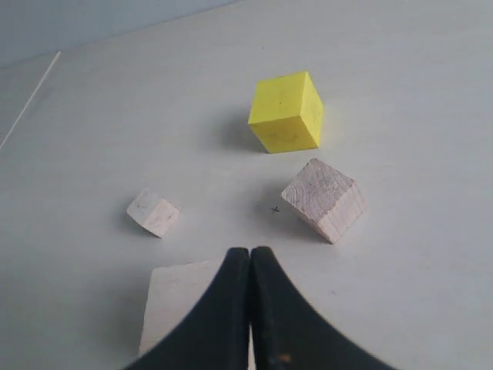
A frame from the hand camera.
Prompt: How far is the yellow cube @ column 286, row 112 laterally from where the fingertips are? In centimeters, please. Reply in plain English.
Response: Taken left-right from the claw, the yellow cube @ column 286, row 112 is located 4.4 centimeters to the right.

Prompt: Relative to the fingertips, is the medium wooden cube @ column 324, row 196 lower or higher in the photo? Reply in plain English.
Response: The medium wooden cube @ column 324, row 196 is higher in the photo.

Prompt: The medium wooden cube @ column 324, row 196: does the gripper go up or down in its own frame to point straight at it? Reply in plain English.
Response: In the end effector's frame, the vertical direction toward the medium wooden cube @ column 324, row 196 is down.

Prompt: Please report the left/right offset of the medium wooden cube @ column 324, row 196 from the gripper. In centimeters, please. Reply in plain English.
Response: For the fingers to line up with the medium wooden cube @ column 324, row 196, the hand should shift 6.9 centimeters to the right.

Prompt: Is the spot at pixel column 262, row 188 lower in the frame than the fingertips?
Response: No.

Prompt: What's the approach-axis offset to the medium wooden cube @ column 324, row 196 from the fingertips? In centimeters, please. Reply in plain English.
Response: The axial distance from the jaws to the medium wooden cube @ column 324, row 196 is 19.7 centimeters.

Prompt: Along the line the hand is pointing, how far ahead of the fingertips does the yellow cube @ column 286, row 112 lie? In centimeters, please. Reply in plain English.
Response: Depth-wise, along the approach, the yellow cube @ column 286, row 112 lies in front of the fingers by 28.0 centimeters.

